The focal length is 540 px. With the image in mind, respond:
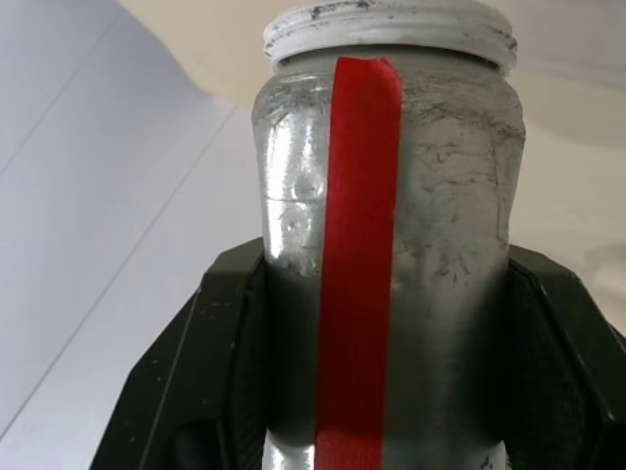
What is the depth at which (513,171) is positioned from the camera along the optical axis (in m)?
0.080

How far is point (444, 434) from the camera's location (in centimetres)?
7.5

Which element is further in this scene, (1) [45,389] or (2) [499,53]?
(1) [45,389]

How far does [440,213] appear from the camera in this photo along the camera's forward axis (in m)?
0.071

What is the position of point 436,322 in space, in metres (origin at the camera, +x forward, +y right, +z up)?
(0.072, 0.017, -0.012)

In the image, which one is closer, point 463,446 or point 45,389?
point 463,446

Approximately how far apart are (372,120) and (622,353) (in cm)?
4.2

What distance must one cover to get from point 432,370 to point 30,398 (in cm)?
82.6

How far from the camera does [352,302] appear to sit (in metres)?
0.072

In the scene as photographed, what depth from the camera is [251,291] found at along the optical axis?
7.6 centimetres

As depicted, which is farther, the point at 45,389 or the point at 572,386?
the point at 45,389

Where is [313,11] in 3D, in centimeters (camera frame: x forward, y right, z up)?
(7.7, 0.0, 3.3)

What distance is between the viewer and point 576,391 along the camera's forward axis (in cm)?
6.0

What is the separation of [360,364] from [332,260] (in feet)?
0.048

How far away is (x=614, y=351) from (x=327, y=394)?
3.7 centimetres

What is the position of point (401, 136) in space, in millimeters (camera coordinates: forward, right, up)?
(70, 12, 13)

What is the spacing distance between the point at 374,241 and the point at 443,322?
1.5 cm

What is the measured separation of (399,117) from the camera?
0.070 metres

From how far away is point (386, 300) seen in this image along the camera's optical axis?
0.071 metres

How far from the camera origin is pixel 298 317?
0.255 feet
